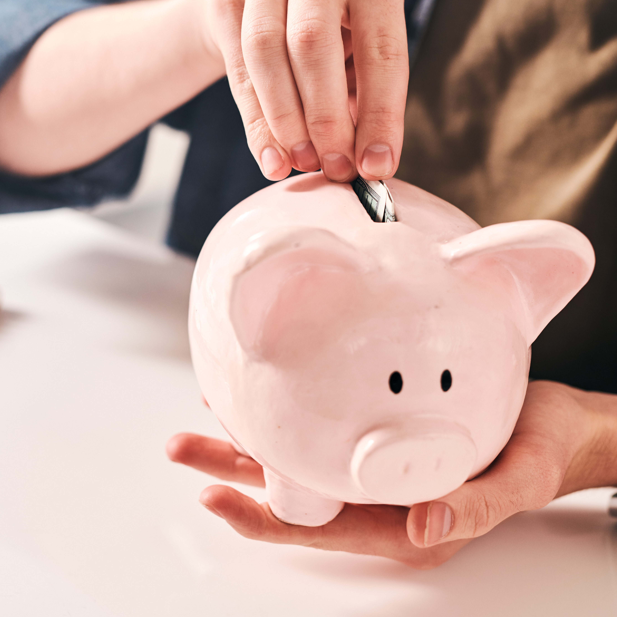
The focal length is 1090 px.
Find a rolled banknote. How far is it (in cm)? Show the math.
Pixel: (375, 199)
Endpoints: (357, 177), (394, 221)
Size in pixels = sqrt((394 - 357)^2 + (221 - 177)^2) = 57 px
True size ≈ 2.3 cm
Distance = focal length * true size / size in pixels = 1090 * 2.3 / 57 = 44.0 cm
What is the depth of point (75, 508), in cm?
50.2
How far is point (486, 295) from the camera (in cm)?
41.5
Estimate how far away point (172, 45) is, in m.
0.57
